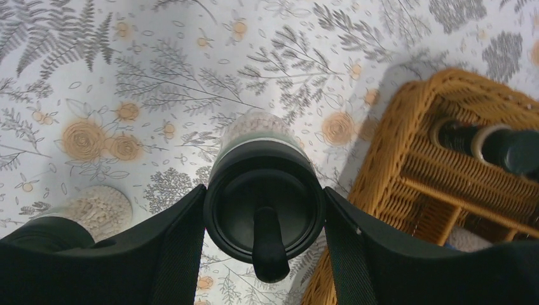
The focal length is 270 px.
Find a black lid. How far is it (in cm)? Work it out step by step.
Location: (510, 149)
Endpoints: (510, 130), (510, 172)
Size in pixels = 172 - 130 = 42 px
True size ≈ 3.7 cm
Depth = focal length · true size / size in pixels = 270 · 3.7 / 42 = 23.8 cm
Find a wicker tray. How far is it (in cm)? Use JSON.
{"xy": [425, 187], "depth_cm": 28.3}
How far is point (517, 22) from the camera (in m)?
0.332
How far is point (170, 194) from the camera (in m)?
0.309
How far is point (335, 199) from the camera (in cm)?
12.3
